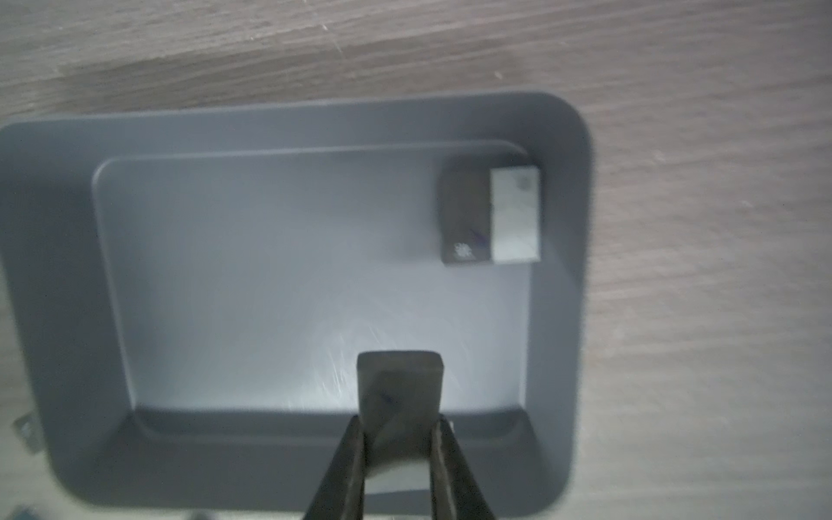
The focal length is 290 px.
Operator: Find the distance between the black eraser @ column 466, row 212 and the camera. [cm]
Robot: 15.1 centimeters
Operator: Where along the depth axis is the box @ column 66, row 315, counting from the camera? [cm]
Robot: 15.6 centimeters
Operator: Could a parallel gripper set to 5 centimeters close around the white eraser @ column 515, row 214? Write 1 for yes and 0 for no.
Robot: 1
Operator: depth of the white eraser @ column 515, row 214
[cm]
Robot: 15.0 centimeters
